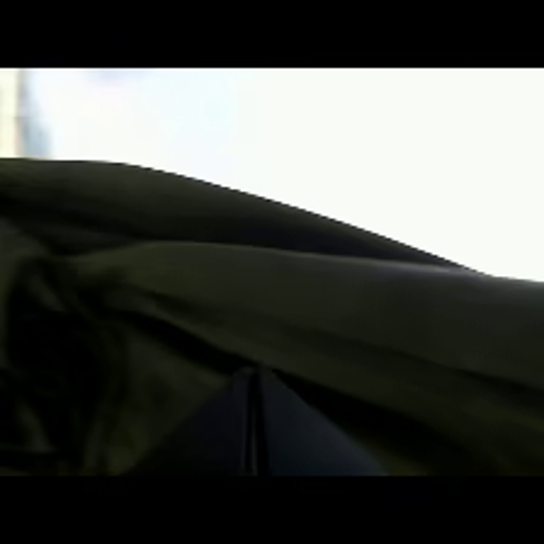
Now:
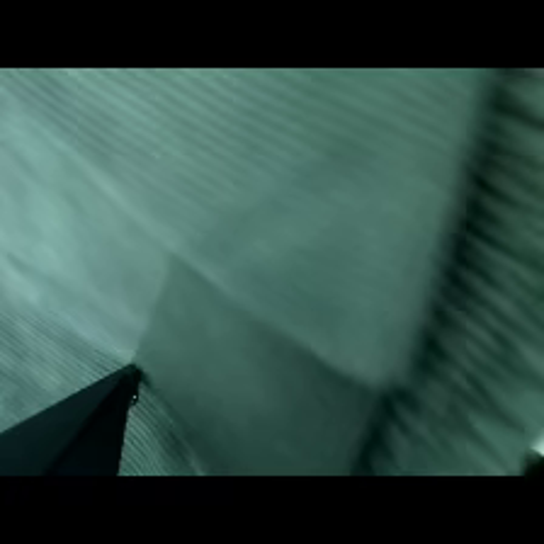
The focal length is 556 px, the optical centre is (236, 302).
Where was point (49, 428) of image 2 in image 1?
on the gripper
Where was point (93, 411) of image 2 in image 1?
on the gripper
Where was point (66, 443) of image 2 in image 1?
on the gripper
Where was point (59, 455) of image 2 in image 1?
on the gripper
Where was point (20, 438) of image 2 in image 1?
on the gripper
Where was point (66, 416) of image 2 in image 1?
on the gripper
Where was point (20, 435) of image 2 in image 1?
on the gripper
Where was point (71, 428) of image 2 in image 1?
on the gripper
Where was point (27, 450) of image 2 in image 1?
on the gripper
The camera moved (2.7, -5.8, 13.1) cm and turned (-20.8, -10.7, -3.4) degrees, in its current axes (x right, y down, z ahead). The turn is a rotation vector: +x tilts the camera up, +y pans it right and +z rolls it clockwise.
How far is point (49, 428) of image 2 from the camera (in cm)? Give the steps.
Match in image 1: it moves with the camera, so can't triangulate
Estimated depth ≈ 12.2 cm
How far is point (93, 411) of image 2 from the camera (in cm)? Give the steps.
Match in image 1: it moves with the camera, so can't triangulate
Estimated depth ≈ 13.4 cm
